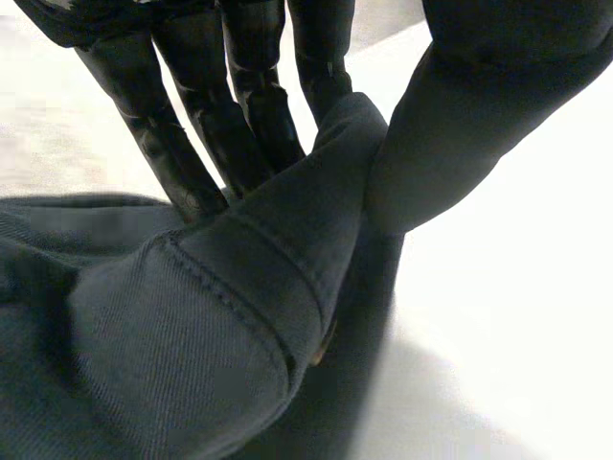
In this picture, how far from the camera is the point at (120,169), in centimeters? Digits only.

64.0

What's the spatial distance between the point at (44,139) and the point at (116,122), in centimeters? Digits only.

11.1

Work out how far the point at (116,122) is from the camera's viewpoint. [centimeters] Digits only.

63.8

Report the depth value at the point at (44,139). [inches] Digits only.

22.5

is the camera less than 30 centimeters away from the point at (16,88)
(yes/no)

no

